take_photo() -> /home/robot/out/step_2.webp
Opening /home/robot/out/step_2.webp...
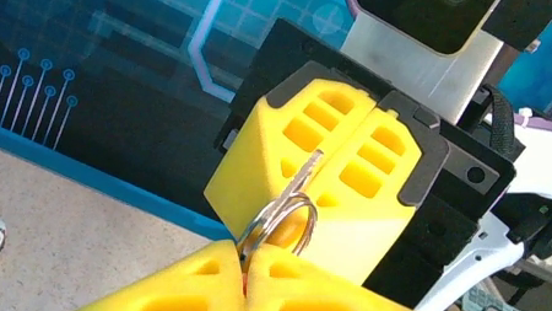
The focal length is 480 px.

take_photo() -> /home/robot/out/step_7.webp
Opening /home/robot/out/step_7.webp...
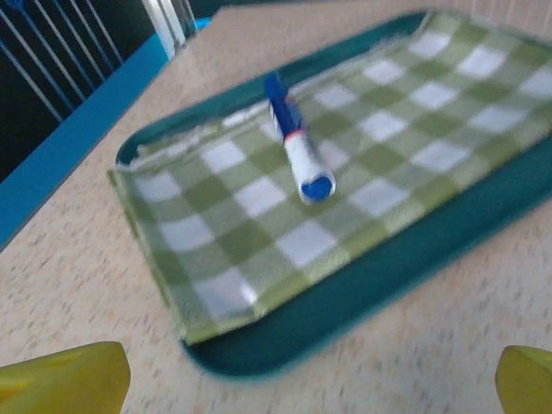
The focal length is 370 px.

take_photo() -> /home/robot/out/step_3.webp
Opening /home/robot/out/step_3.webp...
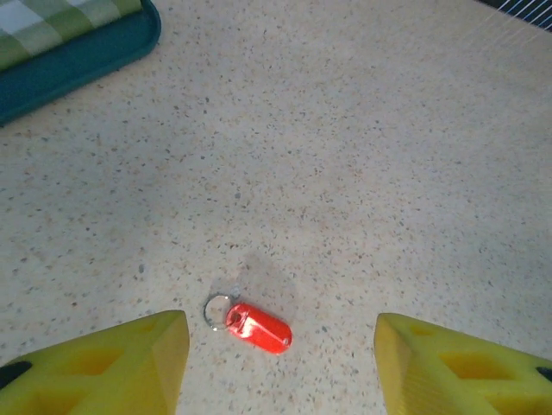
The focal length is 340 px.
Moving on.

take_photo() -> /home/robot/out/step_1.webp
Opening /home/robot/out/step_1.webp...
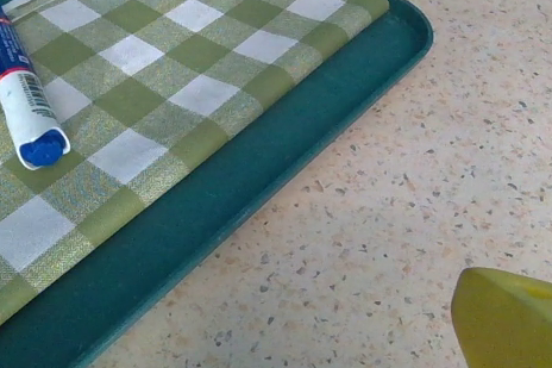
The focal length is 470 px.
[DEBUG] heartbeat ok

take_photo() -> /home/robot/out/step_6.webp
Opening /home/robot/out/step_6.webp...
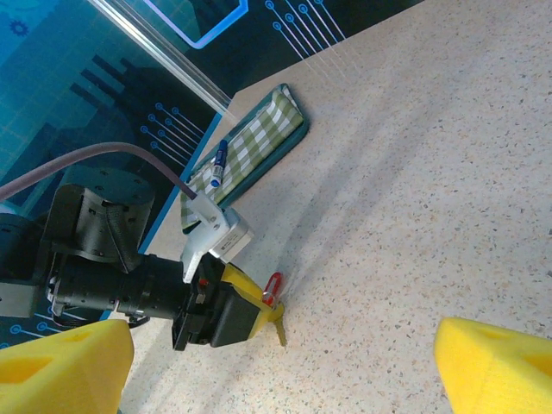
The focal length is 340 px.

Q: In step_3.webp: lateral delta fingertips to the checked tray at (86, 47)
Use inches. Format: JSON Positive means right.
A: {"right_in": -5.6}
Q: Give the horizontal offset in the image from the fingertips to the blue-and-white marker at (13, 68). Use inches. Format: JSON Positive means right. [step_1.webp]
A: {"right_in": -3.7}
